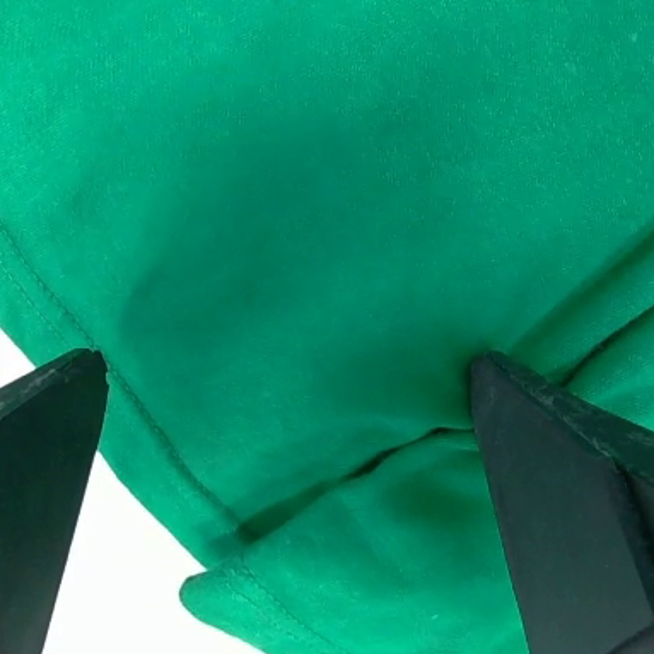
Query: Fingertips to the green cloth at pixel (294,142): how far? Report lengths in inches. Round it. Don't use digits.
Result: two inches
